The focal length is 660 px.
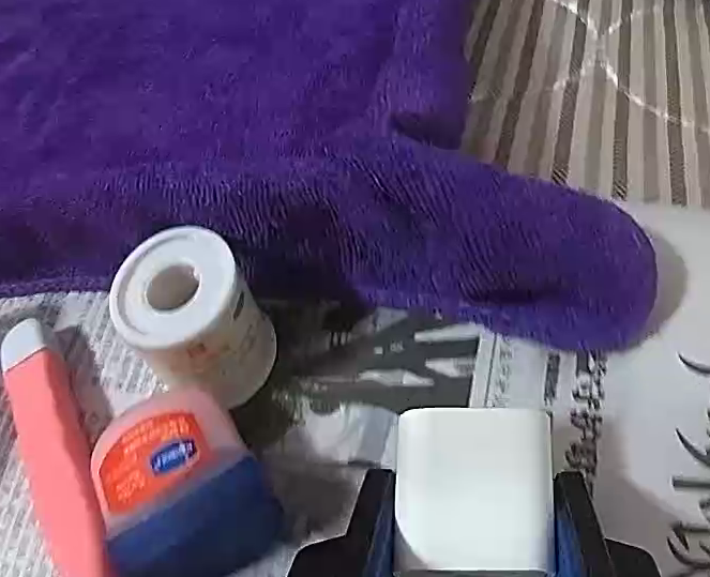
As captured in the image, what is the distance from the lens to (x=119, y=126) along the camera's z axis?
0.676 ft

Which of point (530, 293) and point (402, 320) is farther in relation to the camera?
point (402, 320)

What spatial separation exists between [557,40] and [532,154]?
2.27 inches

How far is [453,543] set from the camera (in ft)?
0.324

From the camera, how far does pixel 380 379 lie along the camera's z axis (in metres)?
0.141

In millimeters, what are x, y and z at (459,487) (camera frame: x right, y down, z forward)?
(17, 33, 103)

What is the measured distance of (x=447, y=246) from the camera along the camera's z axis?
12.4cm

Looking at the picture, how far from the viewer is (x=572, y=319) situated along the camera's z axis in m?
0.129

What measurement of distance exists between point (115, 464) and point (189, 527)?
0.022m

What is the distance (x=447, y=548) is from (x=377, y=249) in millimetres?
60

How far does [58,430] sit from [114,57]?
15.5cm

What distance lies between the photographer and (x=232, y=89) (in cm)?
20.4

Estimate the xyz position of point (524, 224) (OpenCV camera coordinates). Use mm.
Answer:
(31, -12, 119)

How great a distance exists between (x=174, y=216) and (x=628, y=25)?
0.543 ft

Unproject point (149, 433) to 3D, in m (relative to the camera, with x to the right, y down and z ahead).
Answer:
(-0.042, 0.028, 0.125)

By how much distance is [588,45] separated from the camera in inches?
7.83

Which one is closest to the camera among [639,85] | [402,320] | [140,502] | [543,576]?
[543,576]

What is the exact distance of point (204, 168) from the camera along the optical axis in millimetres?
134

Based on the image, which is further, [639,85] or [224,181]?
[639,85]

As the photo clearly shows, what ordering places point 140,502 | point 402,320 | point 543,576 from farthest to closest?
point 402,320
point 140,502
point 543,576

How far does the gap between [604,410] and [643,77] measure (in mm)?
117

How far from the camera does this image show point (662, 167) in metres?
0.162

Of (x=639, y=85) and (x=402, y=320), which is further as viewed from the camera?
(x=639, y=85)
